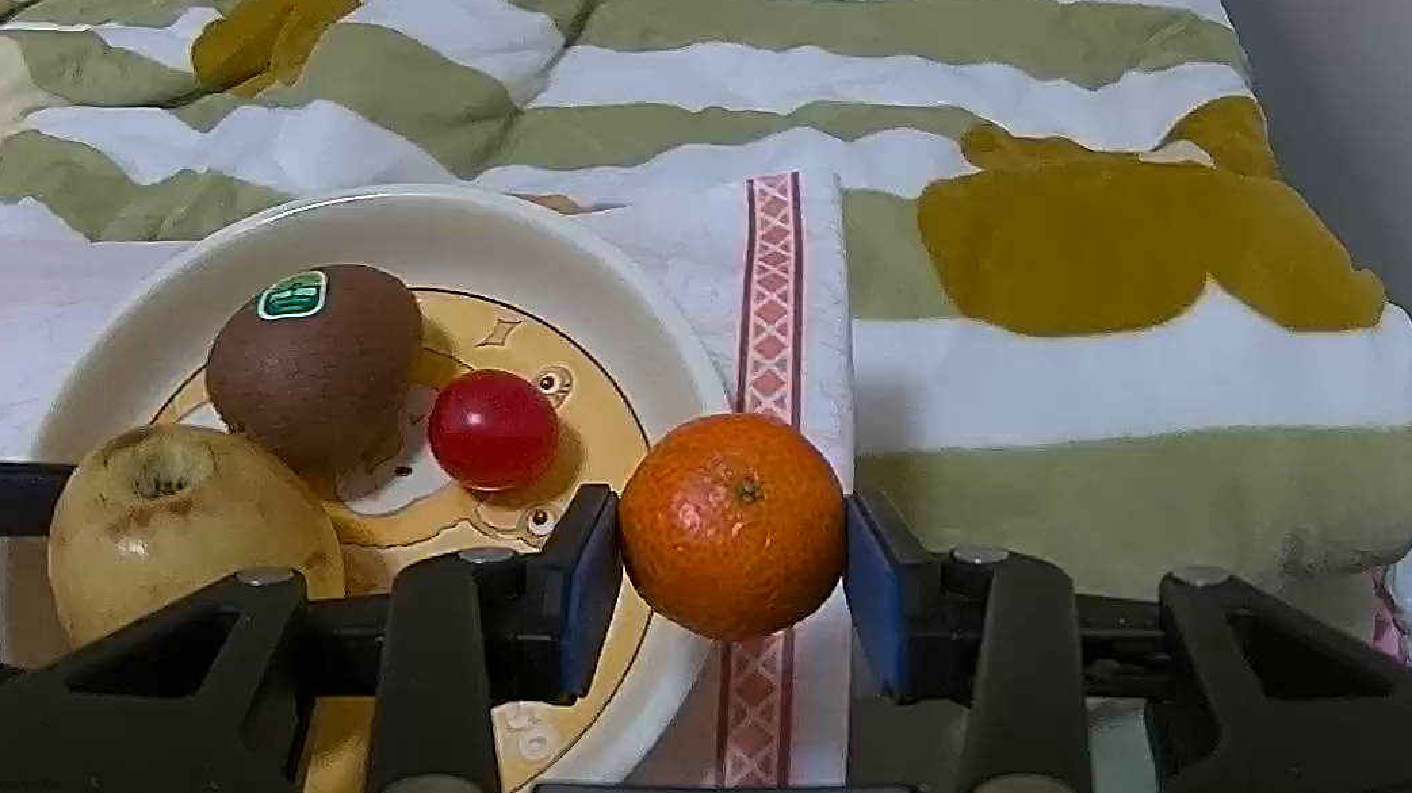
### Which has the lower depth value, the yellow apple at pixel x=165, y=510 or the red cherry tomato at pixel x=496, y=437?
the yellow apple

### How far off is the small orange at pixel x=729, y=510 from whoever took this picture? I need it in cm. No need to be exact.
That's 13 centimeters.

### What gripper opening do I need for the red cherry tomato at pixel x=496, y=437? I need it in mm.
About 34 millimeters, judging by the image.

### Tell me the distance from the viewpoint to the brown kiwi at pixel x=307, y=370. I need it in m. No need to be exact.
About 0.24 meters.

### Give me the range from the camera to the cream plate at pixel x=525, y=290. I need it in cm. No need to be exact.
Depth: 29 centimeters.

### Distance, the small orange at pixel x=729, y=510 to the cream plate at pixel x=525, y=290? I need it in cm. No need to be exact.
It's about 17 centimeters.

